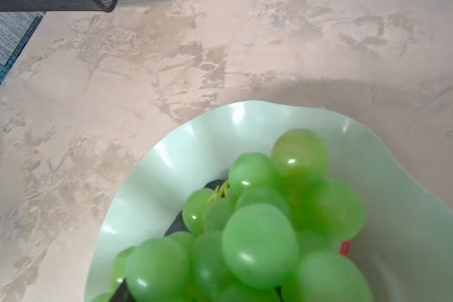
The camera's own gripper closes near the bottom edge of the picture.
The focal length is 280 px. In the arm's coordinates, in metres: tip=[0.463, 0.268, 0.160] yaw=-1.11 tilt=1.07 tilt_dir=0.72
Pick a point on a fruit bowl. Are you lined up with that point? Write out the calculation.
Fruit bowl: pixel (449, 300)
Spot straight below the gripper: (197, 292)
Gap right in the image ≈ 0.086 m
Gap up in the image ≈ -0.002 m
Image right, in the arm's axes = (cos(yaw), sin(yaw)) = (cos(-1.11), sin(-1.11)) = (0.445, -0.896)
Image up, in the arm's axes = (-sin(yaw), cos(yaw)) = (0.896, 0.445)
Move = gap right · image right + gap up · image up = 0.086 · (0.445, -0.896) + (-0.002) · (0.896, 0.445) = (0.036, -0.078) m
New position = tip + move = (0.463, 0.268) + (0.036, -0.078) = (0.499, 0.190) m
Distance to move = √(0.036² + (-0.078)²) = 0.086 m
Lined up (within 0.02 m)? 0.086 ≥ 0.02, so no
